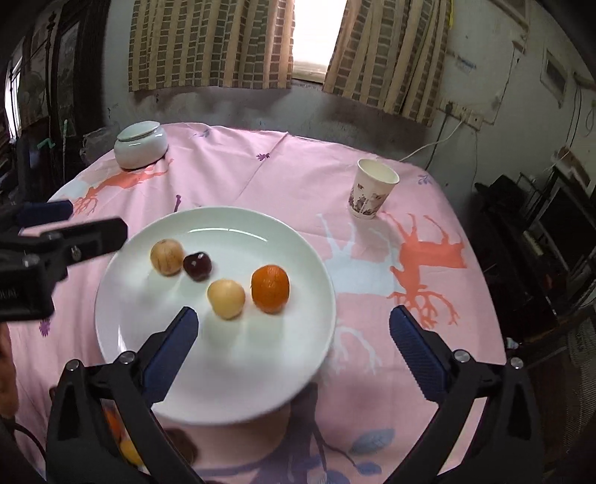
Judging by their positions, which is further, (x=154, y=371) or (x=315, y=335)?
(x=315, y=335)

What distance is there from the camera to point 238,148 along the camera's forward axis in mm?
488

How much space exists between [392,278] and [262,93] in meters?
1.004

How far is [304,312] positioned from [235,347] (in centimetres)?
8.0

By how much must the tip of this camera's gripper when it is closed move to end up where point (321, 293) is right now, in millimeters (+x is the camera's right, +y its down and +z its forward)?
(27, 16, 104)

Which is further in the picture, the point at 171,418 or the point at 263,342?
the point at 263,342

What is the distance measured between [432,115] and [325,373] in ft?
3.247

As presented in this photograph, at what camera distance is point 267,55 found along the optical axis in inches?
26.66

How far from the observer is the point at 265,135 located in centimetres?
55.2

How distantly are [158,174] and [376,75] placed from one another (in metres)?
0.786

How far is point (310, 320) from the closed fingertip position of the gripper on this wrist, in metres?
0.100

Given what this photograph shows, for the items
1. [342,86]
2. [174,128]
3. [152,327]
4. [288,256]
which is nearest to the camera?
[152,327]

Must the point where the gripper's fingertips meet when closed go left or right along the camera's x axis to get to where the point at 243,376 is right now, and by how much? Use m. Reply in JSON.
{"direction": "left", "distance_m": 0.048}

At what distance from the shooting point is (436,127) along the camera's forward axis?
812 mm

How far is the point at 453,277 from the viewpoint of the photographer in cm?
28.3

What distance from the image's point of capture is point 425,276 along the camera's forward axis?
284 millimetres

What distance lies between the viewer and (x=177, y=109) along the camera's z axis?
96.7 centimetres

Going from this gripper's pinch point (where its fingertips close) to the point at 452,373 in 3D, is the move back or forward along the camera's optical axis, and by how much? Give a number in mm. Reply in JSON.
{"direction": "back", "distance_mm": 74}

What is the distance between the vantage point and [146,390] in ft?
0.173

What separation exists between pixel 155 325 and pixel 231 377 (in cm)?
9.7

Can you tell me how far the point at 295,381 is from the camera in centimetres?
16.4

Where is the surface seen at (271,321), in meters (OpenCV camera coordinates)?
(-0.024, 0.079, 0.224)

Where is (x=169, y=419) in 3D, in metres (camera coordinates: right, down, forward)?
(-0.097, 0.136, 0.117)

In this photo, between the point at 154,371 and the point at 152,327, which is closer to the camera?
the point at 154,371

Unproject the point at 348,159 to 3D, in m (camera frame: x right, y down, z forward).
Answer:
(0.128, -0.200, 0.511)

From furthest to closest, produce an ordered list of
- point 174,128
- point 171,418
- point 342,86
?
point 342,86, point 174,128, point 171,418

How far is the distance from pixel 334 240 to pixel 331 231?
20mm
